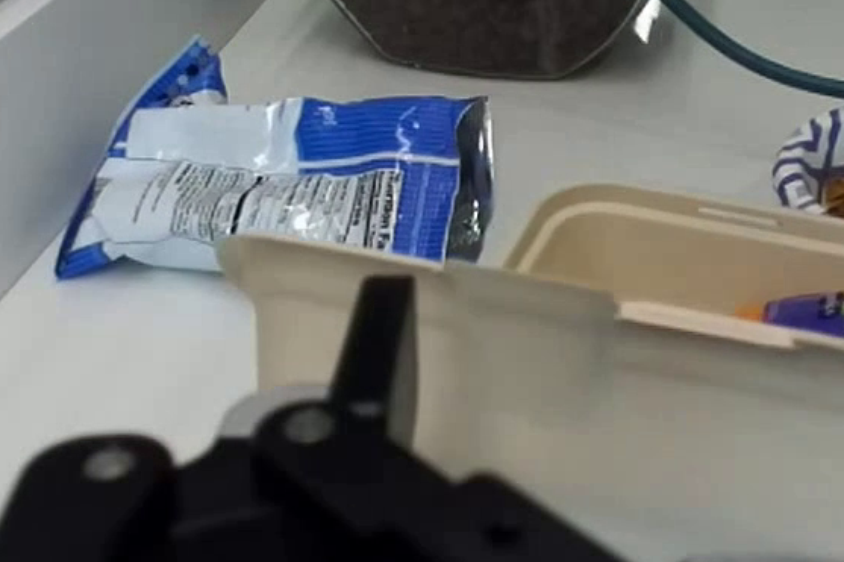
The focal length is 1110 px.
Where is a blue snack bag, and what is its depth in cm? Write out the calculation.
Location: (334, 171)
Edges: (103, 159), (489, 143)
Apparent size = sqrt((489 - 103)^2 + (159 - 143)^2) = 386 px
Physical size: about 17.1 cm
Depth = focal length * physical size / apparent size = 1110 * 17.1 / 386 = 49.2 cm
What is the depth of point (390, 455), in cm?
11.0
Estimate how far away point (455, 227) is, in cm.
46.1
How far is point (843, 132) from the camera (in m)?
0.532
